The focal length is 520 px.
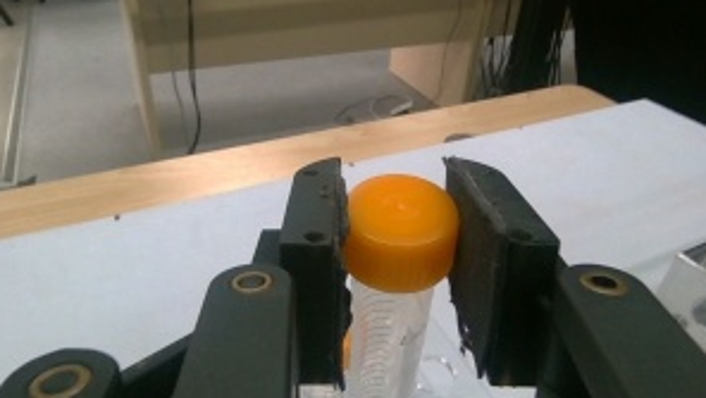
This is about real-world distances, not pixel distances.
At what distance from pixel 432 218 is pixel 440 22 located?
179.1cm

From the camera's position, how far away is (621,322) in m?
0.064

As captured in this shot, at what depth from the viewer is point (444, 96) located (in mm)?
2011

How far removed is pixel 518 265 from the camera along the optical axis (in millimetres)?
78

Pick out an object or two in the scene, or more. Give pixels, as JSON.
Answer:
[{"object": "clear centrifuge tube", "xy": [397, 268]}]

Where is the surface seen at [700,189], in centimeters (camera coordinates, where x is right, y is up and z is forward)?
(31.0, 0.9, 46.7)

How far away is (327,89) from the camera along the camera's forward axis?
2261 mm

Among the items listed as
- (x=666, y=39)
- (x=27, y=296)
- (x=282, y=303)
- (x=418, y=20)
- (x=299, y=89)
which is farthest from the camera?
(x=299, y=89)

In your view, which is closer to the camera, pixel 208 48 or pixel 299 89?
pixel 208 48

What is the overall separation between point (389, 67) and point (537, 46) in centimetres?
104.0

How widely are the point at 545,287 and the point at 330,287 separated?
0.032m

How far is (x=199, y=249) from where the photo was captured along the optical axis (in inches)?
14.28

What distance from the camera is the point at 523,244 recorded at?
0.253 ft

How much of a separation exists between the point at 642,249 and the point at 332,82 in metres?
2.042

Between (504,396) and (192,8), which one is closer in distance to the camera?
(504,396)

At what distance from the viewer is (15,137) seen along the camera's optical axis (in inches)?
71.69

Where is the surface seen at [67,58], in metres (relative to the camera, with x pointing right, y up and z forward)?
(-1.393, 0.688, 2.481)

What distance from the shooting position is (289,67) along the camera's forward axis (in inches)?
96.29
